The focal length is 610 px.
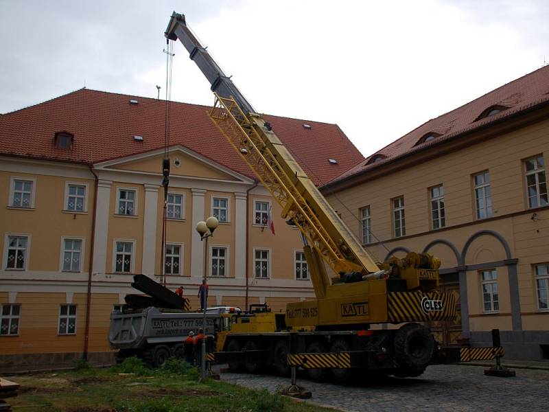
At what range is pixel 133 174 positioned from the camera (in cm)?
3036

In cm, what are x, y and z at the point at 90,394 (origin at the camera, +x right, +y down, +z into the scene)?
(-332, 340, 1095)

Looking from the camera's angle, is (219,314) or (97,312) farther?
(97,312)

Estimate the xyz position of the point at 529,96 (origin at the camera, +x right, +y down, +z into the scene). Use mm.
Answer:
(8702, -3736, 20672)

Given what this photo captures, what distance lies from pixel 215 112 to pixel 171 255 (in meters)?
12.3

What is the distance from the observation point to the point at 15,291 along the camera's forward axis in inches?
1067

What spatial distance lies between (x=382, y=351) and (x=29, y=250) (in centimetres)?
2020

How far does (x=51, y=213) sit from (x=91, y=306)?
478 cm

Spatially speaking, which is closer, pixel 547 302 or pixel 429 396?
pixel 429 396

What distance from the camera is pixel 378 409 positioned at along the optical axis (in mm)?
10109

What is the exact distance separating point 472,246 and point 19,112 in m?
23.2

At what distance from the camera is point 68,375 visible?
51.9 ft

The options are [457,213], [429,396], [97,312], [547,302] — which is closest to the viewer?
[429,396]

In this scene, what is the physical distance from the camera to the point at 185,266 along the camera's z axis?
1209 inches

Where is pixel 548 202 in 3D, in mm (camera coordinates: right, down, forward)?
(8403, -116, 18562)

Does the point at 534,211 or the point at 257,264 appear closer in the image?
the point at 534,211

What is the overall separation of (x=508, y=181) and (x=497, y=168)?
0.74m

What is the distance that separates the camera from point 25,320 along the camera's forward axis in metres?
26.9

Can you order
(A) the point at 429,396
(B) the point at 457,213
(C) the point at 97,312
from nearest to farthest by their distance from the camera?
(A) the point at 429,396, (B) the point at 457,213, (C) the point at 97,312

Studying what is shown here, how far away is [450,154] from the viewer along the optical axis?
2252cm

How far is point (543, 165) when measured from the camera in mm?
18969

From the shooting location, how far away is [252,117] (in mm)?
18844

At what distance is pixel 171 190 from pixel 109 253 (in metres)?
4.52
